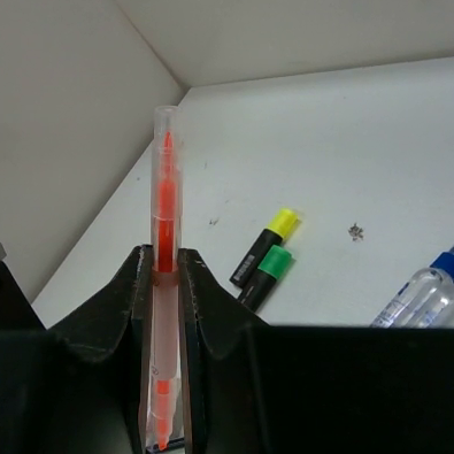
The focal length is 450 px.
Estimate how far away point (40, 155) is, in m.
0.78
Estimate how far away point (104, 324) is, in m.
0.08
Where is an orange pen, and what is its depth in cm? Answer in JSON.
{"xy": [164, 164], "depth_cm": 13.8}
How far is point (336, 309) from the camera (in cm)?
41.8
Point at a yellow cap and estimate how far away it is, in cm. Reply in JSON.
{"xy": [285, 220], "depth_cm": 51.3}
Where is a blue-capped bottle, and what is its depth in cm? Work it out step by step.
Position in the image: (425, 300)
Edge pixels: (415, 273), (453, 308)
Size in pixels = √((453 − 415)² + (308 − 273)²) = 52 px
Physical size ≈ 4.1 cm
Depth = focal length × physical size / size in pixels = 450 × 4.1 / 52 = 35.5 cm
